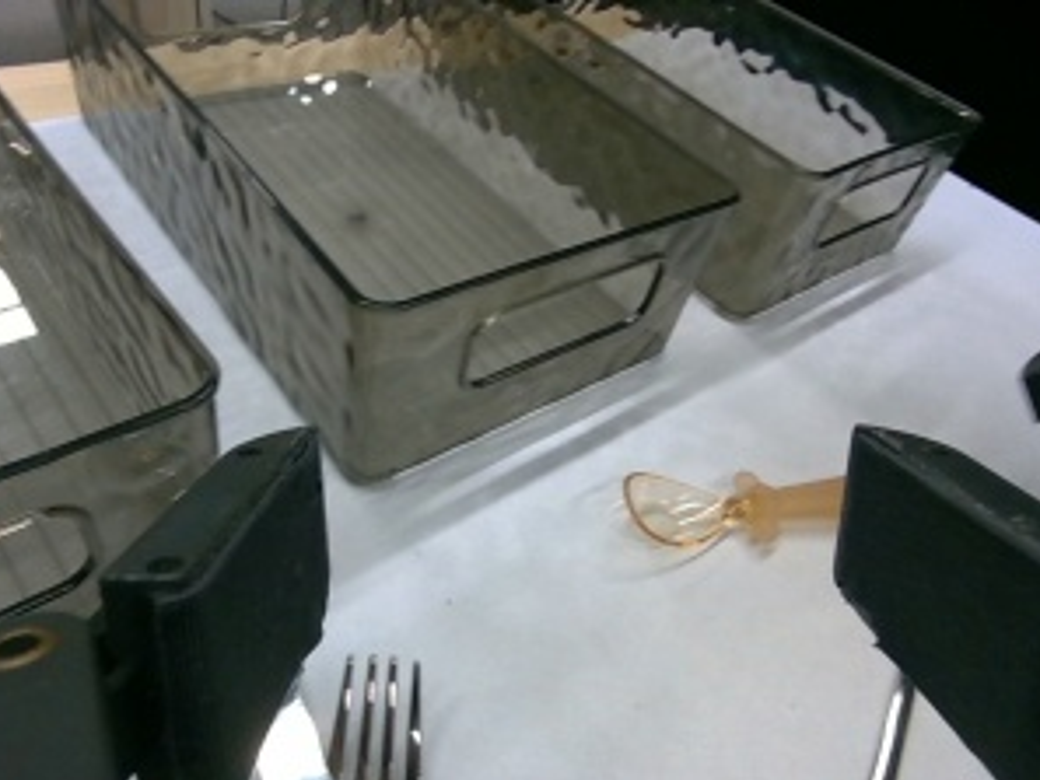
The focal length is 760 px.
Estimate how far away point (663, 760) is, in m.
0.20
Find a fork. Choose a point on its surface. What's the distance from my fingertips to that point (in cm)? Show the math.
Where the fingertips would meet: pixel (589, 470), depth ≈ 11.4 cm
Fork: pixel (369, 767), depth ≈ 18.7 cm
Forward = object depth - fingertip depth = 18.7 - 11.4 = 7.3 cm
Right of the fingertips ≈ -4.8 cm
Down from the fingertips ≈ 7.8 cm
Straight-line distance = sqrt(forward^2 + right^2 + down^2) = sqrt(7.3^2 + (-4.8)^2 + 7.8^2) = 11.7 cm
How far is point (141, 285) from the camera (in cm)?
17.8
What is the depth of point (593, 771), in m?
0.20
